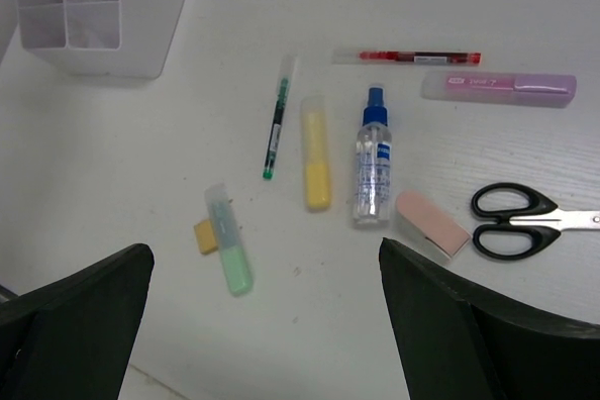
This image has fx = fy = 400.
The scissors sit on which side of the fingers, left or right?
Right!
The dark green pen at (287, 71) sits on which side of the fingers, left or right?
Right!
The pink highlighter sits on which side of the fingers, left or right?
Right!
